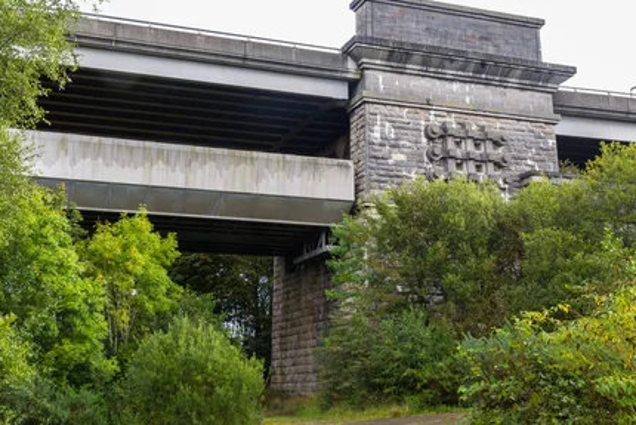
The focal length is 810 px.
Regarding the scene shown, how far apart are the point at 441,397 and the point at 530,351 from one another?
12193 mm

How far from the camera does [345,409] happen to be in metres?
20.2

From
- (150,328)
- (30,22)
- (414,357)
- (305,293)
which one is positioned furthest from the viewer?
(305,293)

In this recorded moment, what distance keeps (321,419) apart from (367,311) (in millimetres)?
3309

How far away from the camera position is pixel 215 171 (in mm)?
23176

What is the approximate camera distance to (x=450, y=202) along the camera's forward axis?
2129cm

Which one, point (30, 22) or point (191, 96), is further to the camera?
point (191, 96)

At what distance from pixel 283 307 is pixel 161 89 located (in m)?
9.91

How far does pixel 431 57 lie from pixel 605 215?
318 inches

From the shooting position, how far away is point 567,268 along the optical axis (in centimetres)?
1900

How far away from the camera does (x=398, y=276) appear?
21.4 metres

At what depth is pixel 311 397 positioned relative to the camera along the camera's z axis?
24.4 meters

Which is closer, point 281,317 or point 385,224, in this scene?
point 385,224

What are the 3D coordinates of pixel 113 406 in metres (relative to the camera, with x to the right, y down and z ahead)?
(-4.67, 4.41, 18.23)

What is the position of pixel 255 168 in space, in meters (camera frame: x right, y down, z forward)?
(-1.84, -1.30, 23.58)

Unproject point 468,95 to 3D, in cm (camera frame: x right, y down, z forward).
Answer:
(482, -375, 2601)

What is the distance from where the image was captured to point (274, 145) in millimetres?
30108

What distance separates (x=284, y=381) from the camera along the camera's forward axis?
29.4 m

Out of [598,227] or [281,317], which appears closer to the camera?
[598,227]

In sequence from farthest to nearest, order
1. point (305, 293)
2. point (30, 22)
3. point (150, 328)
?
point (305, 293), point (150, 328), point (30, 22)

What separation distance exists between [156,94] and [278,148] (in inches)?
254

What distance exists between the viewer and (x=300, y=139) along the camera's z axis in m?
29.4

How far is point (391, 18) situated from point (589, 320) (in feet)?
62.5
